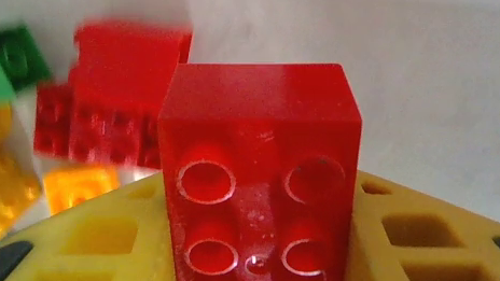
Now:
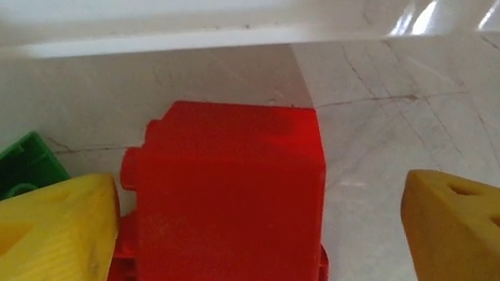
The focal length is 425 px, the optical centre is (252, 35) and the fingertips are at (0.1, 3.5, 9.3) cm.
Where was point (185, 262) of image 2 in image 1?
[100, 86]
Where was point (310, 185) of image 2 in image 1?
[170, 51]
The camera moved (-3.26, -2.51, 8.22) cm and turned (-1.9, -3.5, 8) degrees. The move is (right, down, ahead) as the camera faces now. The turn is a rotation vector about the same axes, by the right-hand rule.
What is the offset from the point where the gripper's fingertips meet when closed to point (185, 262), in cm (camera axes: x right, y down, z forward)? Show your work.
Match in image 1: (100, 86)
Lens distortion: small
Without the rotation = (100, 86) rotated by (1.9, 3.5, -8) degrees = (137, 89)
Disparity in y = 89 - 262 = -173 px
Pixels from centre = 89 - 35 = 54 px
Depth = (focal length * move down - pixels from centre * move ahead) / disparity = (425 * (-2.51) - 54 * 8.22) / (-173) = (-1066.75 - 443.88) / (-173) = -1510.63 / (-173) = 8.7 cm
Right of the camera = (x - centre x) * depth / focal length = (185 - 252) * 8.7 / 425 = -1.4 cm
Down from the camera = (y - centre y) * depth / focal length = (262 - 35) * 8.7 / 425 = 4.6 cm
Offset = (right, down, depth) - fingertips = (-1.4, 4.6, 8.7) - (0.1, 3.5, 9.3) = (-1.5, 1.1, -0.6) cm
Would the fingertips close on that exact spot? yes
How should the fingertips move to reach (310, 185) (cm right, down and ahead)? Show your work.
Match in image 1: (170, 51)
Lens distortion: small
Without the rotation = (170, 51) rotated by (1.9, 3.5, -8) degrees = (199, 46)
Disparity in y = 46 - 185 = -139 px
Pixels from centre = 46 - 35 = 11 px
Depth = (focal length * move down - pixels from centre * move ahead) / disparity = (425 * (-2.51) - 11 * 8.22) / (-139) = (-1066.75 - 90.42) / (-139) = -1157.17 / (-139) = 8.3 cm
Right of the camera = (x - centre x) * depth / focal length = (310 - 252) * 8.3 / 425 = 1.1 cm
Down from the camera = (y - centre y) * depth / focal length = (185 - 35) * 8.3 / 425 = 2.9 cm
Offset = (right, down, depth) - fingertips = (1.1, 2.9, 8.3) - (0.1, 3.5, 9.3) = (1.0, -0.6, -1.0) cm
Would the fingertips close on that exact spot? yes
